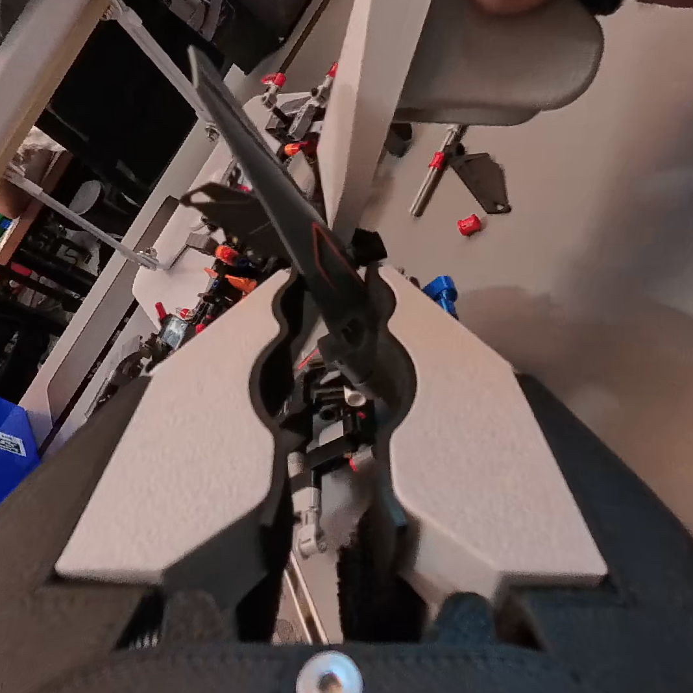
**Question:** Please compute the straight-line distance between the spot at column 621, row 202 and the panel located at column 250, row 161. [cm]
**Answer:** 14.0

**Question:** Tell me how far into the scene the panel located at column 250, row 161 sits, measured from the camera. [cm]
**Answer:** 11.6

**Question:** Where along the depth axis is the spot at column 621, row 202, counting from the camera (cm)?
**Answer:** 18.8

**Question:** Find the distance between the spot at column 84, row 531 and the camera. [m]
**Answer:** 0.068

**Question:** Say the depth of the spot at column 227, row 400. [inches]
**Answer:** 3.5

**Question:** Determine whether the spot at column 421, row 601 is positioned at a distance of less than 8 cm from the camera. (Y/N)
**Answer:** N.

